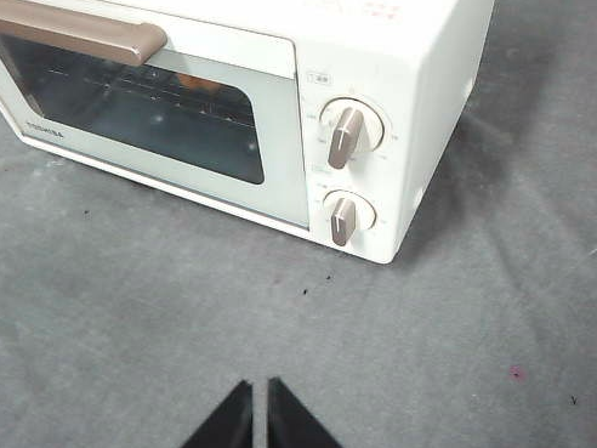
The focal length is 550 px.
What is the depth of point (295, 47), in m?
0.284
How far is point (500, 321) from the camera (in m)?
0.393
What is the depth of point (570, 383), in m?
0.364
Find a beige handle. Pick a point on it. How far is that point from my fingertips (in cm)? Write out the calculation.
Where the fingertips would meet: pixel (261, 398), depth ≈ 12.3 cm
Beige handle: pixel (97, 37), depth ≈ 31.9 cm
Ahead = object depth − fingertip depth = 31.9 − 12.3 = 19.6 cm
Right of the fingertips ≈ -9.4 cm
Down from the fingertips ≈ -16.3 cm
Distance = √(ahead² + right² + down²) = √(19.6² + (-9.4)² + (-16.3)²) = 27.2 cm
